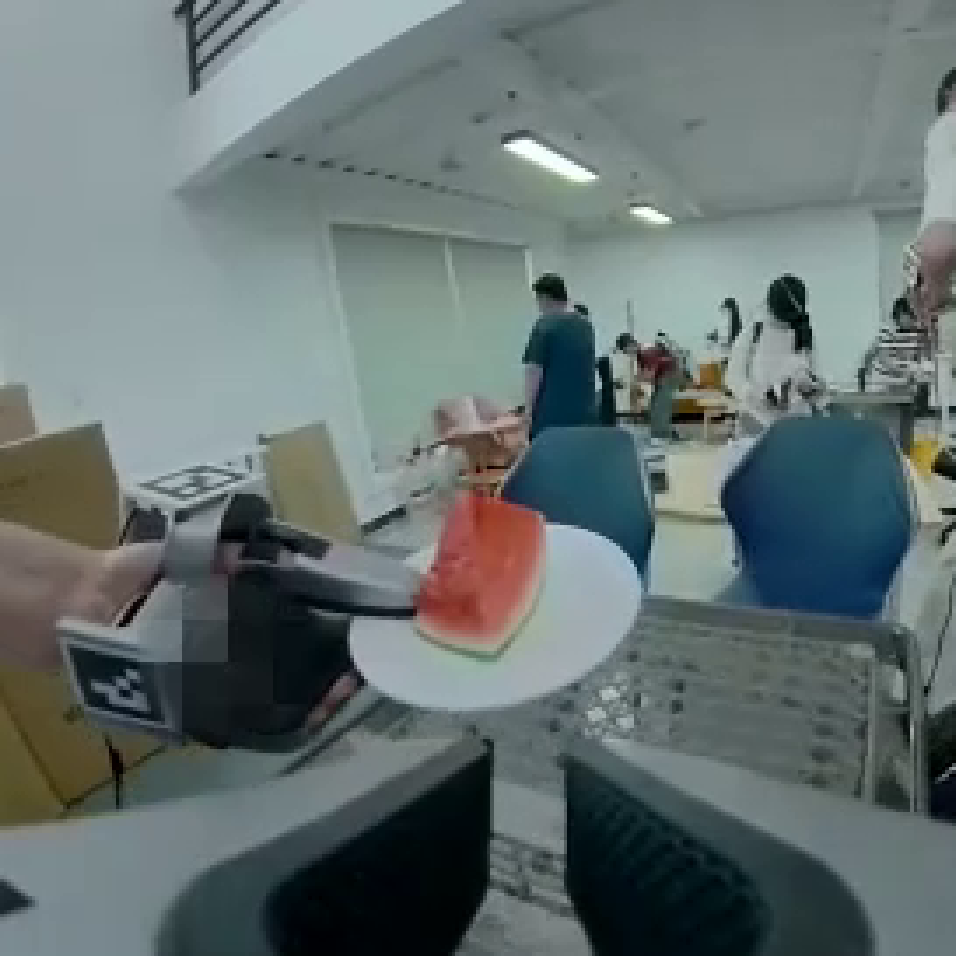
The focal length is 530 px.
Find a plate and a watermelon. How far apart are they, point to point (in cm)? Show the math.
Plate: pixel (537, 635), depth ≈ 24.7 cm
Watermelon: pixel (485, 572), depth ≈ 25.0 cm
Gap across the image ≈ 3.9 cm
Depth gap = 25.0 − 24.7 = 0.3 cm
Total distance = √(gap across the image² + depth gap²) = √(3.9² + 0.3²) = 3.9 cm
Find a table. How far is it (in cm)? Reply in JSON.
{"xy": [765, 681], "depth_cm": 60.5}
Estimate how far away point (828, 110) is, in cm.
305.3
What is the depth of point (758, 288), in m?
5.914
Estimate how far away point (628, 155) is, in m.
4.027
